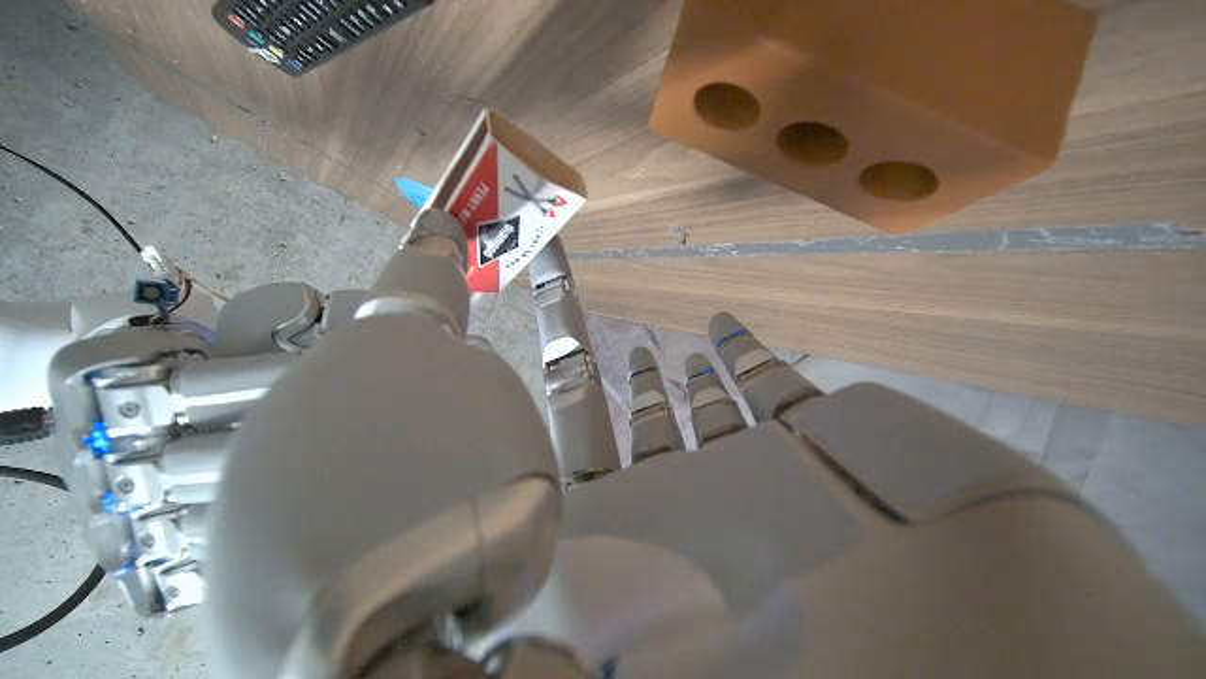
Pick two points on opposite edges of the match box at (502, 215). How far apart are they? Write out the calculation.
True size ~ 3.6 cm
Endpoints: (445, 172), (543, 246)
Size in pixels = sqrt((543 - 445)**2 + (246 - 172)**2) = 123 px
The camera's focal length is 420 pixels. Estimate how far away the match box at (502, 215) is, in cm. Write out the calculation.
Distance from the camera = focal length * true size / size in pixels = 420 * 3.6 / 123 = 12.3 cm
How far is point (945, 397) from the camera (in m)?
0.40
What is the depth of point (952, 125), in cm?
10.4
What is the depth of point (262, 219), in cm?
68.8
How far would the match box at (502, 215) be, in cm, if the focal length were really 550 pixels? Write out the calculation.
Distance from the camera = focal length * true size / size in pixels = 550 * 3.6 / 123 = 16.1 cm
